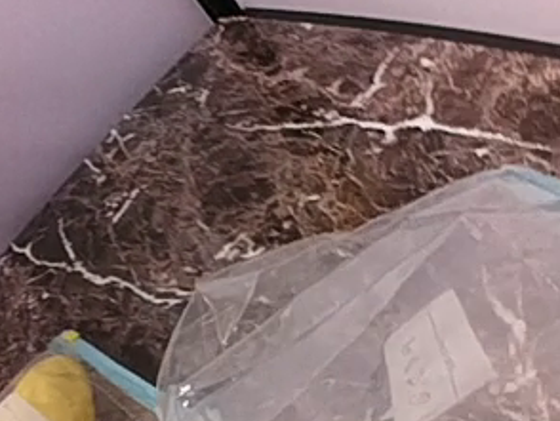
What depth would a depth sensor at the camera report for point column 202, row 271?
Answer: 464 mm
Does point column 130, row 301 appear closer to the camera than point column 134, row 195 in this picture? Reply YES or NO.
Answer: YES
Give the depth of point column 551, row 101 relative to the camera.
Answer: 401 mm
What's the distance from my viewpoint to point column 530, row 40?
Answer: 461 mm
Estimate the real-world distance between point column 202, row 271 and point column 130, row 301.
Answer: 66 mm
